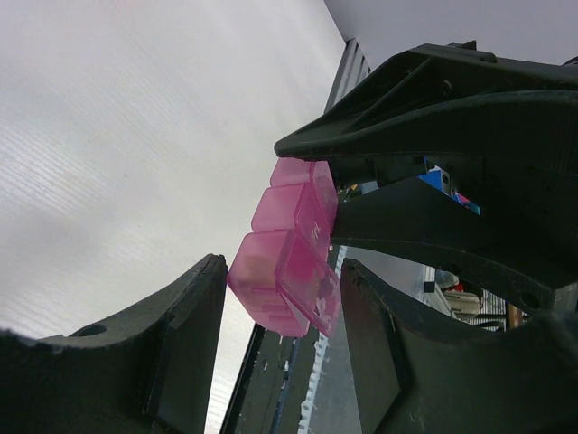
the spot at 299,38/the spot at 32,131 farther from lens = spot at 299,38
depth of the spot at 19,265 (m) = 0.220
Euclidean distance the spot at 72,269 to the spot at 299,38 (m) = 0.453
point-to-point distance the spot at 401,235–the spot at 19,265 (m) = 0.229
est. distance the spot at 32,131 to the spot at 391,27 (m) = 0.643
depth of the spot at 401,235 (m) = 0.165
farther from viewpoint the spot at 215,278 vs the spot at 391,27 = spot at 391,27
